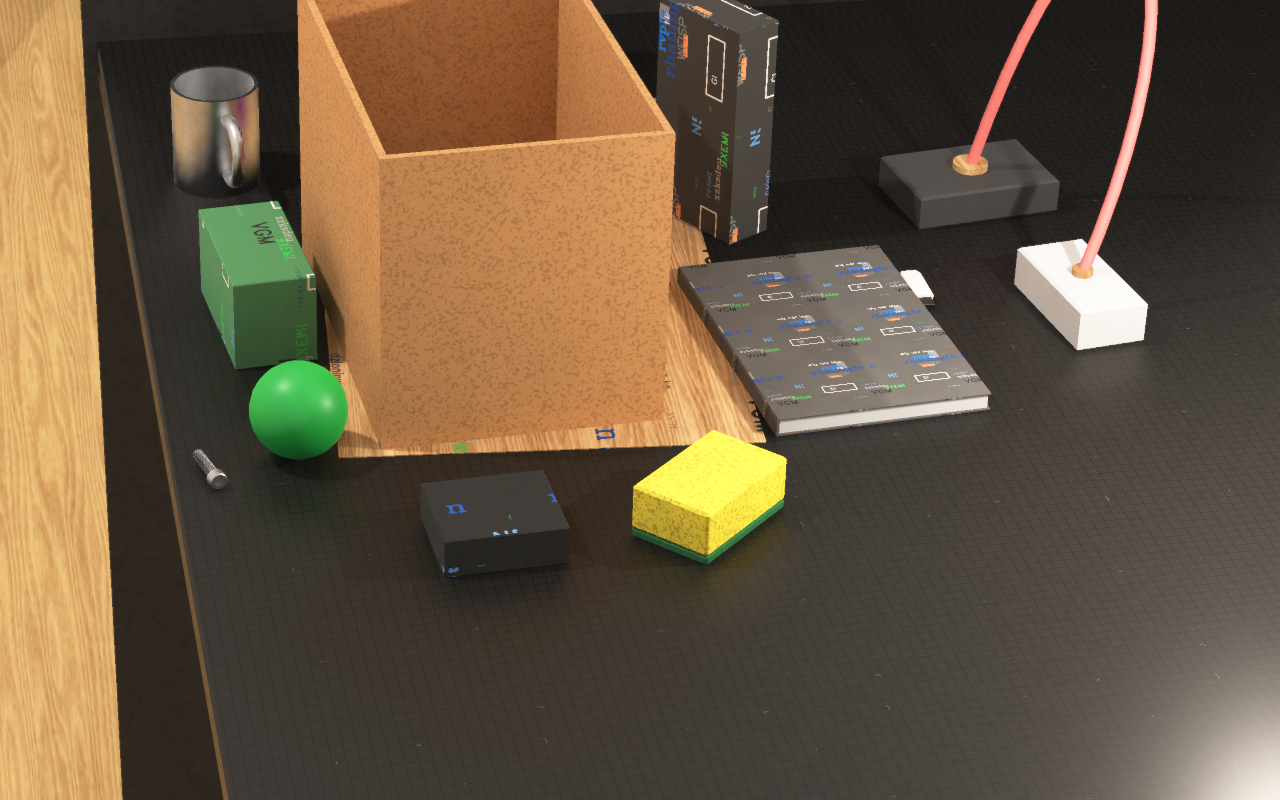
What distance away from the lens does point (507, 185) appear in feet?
7.370

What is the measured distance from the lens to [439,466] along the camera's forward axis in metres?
2.307

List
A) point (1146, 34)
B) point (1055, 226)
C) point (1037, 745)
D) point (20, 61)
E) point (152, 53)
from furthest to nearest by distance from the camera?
point (20, 61)
point (152, 53)
point (1055, 226)
point (1146, 34)
point (1037, 745)

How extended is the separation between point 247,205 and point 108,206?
51.7 cm

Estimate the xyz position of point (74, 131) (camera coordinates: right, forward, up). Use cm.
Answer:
(-76.9, 462.9, 36.5)

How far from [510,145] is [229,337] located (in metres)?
0.301

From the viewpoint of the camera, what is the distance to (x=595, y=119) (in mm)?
2447

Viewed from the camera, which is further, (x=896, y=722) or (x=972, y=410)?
(x=972, y=410)

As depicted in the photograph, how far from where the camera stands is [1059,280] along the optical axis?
8.201 feet

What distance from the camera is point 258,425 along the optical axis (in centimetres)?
227.9

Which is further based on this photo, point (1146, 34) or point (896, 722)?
point (1146, 34)

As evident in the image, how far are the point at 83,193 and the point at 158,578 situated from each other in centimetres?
139.9

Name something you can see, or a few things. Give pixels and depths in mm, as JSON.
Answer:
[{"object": "box", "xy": [494, 523], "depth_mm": 2194}]

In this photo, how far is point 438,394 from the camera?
231.2 centimetres

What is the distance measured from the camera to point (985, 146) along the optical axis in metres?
2.705

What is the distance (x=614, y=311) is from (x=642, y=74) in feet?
1.948

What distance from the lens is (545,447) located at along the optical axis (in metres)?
2.332

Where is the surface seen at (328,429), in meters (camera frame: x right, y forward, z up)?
(-0.208, 2.277, -0.020)
